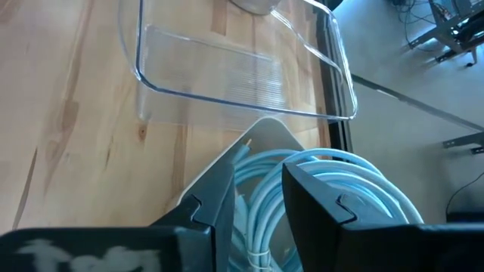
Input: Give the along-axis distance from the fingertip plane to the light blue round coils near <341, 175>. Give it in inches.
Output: 3.3
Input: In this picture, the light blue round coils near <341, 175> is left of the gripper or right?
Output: right
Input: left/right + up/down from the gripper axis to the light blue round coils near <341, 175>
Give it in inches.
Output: right by 2.8; down by 1.8
